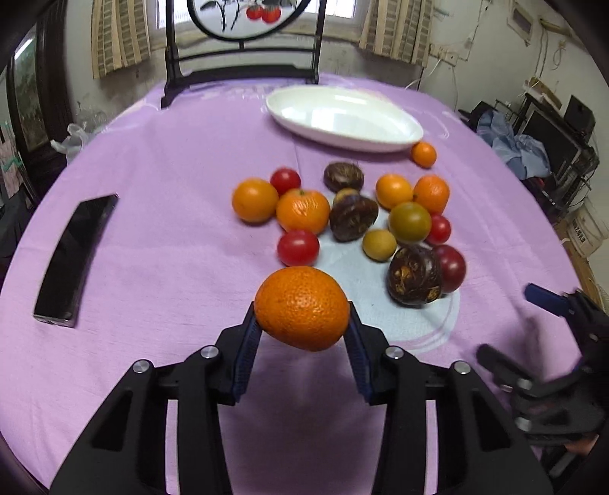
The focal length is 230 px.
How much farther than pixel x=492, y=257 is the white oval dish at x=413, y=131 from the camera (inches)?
4.6 inches
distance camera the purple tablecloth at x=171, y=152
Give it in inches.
10.1 inches
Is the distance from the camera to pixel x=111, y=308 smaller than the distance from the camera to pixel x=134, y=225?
Yes
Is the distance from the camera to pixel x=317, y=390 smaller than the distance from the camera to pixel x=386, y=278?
Yes
